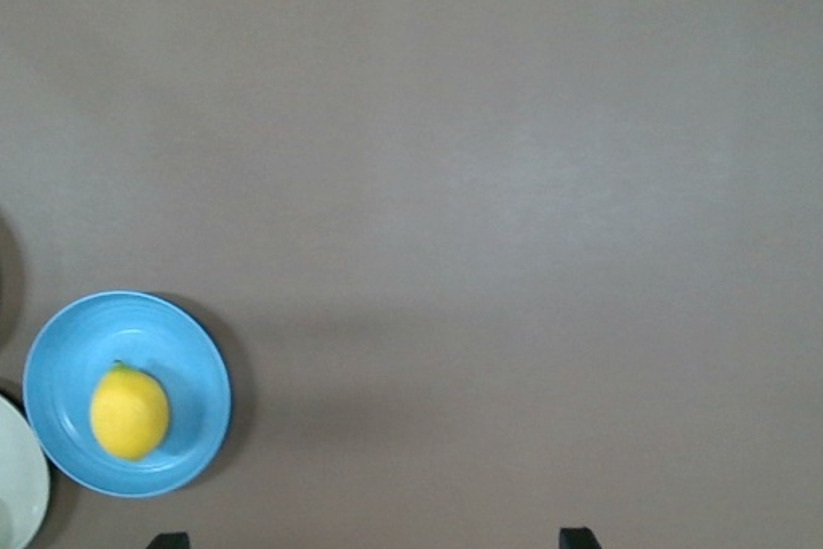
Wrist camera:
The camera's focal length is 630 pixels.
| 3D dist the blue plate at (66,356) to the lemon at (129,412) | 4 in |
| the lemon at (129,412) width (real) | 3 in |
